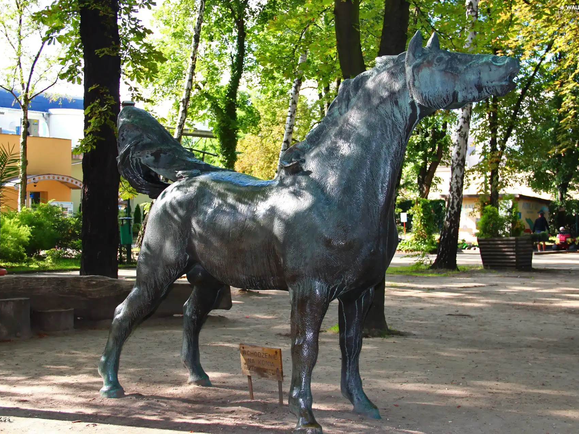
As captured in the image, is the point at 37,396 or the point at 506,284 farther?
the point at 506,284

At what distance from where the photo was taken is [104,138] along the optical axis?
9.48m

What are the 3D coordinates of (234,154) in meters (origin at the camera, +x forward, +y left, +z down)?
(27.55, 2.52, -2.87)

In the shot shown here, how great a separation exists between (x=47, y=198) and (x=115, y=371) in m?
32.2

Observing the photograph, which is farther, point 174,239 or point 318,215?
point 174,239

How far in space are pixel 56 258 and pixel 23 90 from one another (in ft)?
31.4

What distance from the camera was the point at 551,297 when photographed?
12.3 m

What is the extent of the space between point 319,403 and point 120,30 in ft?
27.1

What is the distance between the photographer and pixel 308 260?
3.80m

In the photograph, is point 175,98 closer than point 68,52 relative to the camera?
No

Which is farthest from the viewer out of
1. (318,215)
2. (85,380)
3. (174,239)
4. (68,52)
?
(68,52)

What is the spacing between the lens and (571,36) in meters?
17.0

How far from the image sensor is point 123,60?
35.3ft

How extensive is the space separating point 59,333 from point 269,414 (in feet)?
15.8

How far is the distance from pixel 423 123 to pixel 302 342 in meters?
26.1

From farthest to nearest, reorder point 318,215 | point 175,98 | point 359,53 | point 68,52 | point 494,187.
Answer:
point 175,98, point 494,187, point 68,52, point 359,53, point 318,215

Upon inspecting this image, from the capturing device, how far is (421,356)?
7.09m

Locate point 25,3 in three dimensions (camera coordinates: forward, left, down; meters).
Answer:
(22.36, 9.80, -7.93)

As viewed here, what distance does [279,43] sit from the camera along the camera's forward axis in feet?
77.5

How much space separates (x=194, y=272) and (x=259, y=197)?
991mm

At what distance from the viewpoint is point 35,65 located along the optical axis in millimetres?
26582

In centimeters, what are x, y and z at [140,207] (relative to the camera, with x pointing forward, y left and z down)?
(4099, 1010, -66)

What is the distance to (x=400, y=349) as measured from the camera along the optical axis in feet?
24.5
